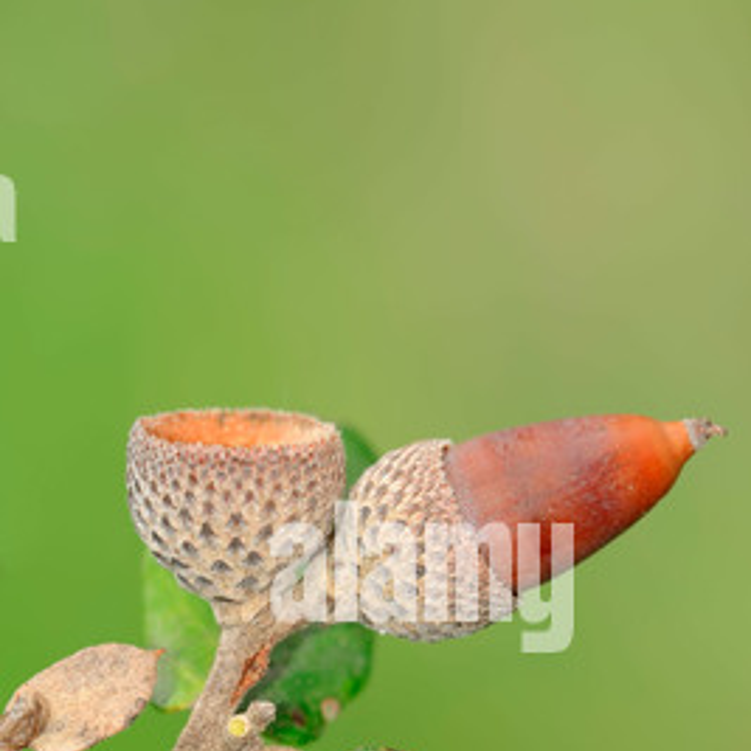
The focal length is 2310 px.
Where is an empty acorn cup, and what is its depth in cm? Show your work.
Pixel: (232, 496)
Endpoints: (142, 538), (341, 440)
Size in pixels = √((341 - 142)² + (538 - 440)²) = 222 px
Physical size ≈ 1.7 cm
Distance from the camera = focal length · physical size / size in pixels = 2310 · 1.7 / 222 = 17.7 cm
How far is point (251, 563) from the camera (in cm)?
17.9
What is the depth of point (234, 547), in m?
0.178
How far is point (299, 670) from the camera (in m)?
0.218
